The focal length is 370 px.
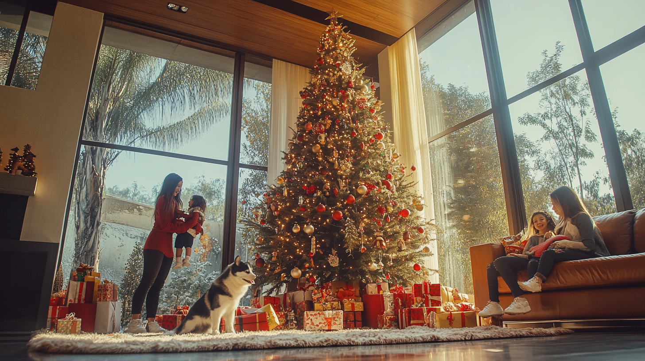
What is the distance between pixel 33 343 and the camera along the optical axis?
138 centimetres

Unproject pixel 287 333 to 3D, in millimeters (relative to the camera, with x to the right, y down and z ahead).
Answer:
(-210, 916, 2230)

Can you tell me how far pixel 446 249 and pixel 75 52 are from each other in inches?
200

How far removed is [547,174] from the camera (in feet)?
12.1

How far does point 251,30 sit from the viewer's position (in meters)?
5.28

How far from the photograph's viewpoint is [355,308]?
10.9ft

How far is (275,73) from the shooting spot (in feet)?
19.0

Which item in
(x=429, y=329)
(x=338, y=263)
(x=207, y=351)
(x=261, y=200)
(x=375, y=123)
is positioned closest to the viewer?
(x=207, y=351)

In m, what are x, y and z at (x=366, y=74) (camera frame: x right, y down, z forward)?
(0.73, -1.74, 6.15)

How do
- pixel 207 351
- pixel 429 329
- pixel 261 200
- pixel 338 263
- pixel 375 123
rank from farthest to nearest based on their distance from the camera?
pixel 261 200 → pixel 375 123 → pixel 338 263 → pixel 429 329 → pixel 207 351

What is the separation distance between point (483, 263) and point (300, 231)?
65.5 inches

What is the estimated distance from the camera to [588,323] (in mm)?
2312

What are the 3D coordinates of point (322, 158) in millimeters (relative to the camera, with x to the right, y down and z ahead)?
(2, -230, 3842)

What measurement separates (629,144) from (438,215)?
6.69ft

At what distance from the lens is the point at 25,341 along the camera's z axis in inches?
89.2

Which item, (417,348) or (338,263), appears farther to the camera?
(338,263)

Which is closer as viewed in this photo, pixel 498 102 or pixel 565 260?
pixel 565 260

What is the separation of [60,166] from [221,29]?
106 inches

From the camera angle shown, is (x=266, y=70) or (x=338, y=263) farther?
(x=266, y=70)

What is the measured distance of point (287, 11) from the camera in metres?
4.89

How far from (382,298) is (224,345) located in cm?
211

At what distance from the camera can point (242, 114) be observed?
5.50 m

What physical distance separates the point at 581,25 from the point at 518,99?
842 millimetres
